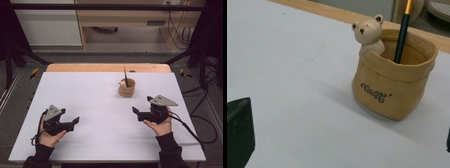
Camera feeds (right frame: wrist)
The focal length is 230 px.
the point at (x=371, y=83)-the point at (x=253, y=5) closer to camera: the point at (x=371, y=83)
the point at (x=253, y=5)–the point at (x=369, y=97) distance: 41.0 centimetres
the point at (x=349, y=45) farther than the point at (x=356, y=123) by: 13.2 centimetres
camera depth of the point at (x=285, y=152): 22.6 centimetres
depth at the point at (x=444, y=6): 179.4 centimetres
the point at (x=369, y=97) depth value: 25.3 centimetres
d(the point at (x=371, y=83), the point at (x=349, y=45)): 16.1 centimetres
